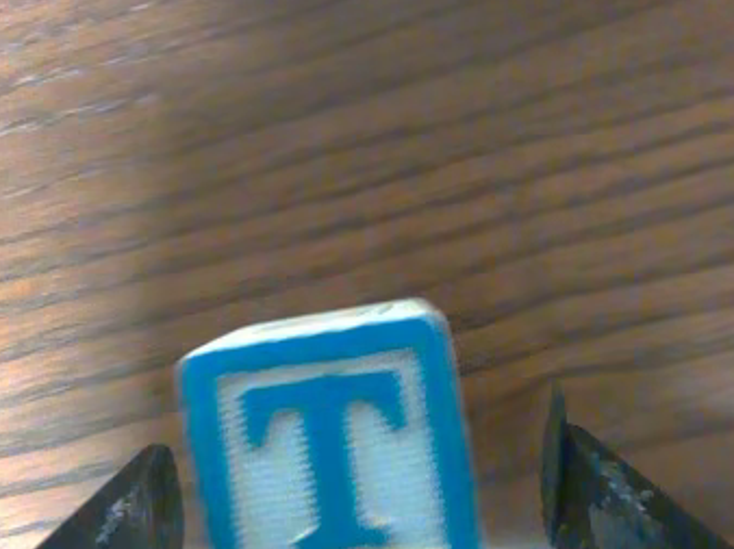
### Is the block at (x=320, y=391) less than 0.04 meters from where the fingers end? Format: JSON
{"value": true}

